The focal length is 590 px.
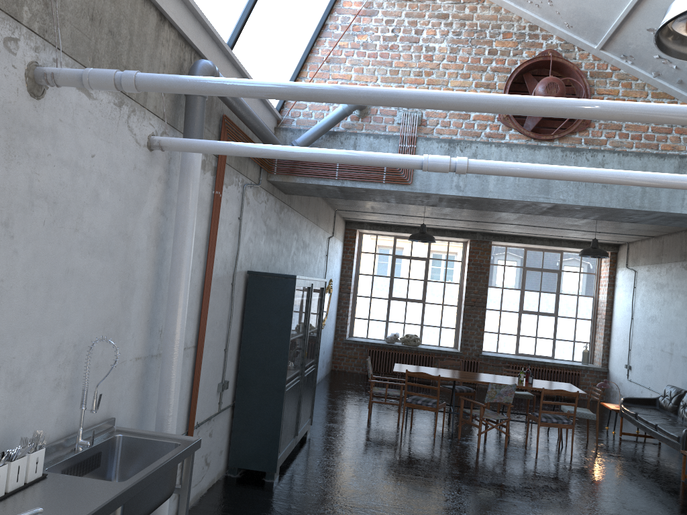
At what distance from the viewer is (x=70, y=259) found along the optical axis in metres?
3.32

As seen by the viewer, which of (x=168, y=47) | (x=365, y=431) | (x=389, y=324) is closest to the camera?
(x=168, y=47)

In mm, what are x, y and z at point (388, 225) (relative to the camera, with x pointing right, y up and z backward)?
(1153, 823, -15373)

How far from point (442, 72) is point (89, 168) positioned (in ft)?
16.3

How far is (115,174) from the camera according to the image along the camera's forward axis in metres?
3.72

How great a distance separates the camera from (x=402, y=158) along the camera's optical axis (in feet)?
12.8

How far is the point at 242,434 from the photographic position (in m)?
6.62

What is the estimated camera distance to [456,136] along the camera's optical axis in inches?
282

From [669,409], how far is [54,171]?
1035 cm

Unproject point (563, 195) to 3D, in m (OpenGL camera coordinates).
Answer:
(2.55, 0.72, -6.88)

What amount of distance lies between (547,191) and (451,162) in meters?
3.46

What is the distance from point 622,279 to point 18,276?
14006 mm

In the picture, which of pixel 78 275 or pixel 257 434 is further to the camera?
pixel 257 434

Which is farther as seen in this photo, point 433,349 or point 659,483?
point 433,349

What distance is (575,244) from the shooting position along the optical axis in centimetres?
1480

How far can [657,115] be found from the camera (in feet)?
8.21

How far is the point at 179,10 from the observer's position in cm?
434

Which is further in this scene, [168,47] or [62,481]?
[168,47]

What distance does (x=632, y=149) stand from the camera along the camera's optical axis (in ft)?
22.7

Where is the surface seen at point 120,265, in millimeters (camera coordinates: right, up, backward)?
(-1456, -55, -3884)

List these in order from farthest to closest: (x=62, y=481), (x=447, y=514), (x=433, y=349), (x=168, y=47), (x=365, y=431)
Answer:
(x=433, y=349), (x=365, y=431), (x=447, y=514), (x=168, y=47), (x=62, y=481)

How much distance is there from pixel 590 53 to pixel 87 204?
605 centimetres

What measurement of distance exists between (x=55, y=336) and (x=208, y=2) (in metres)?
3.00
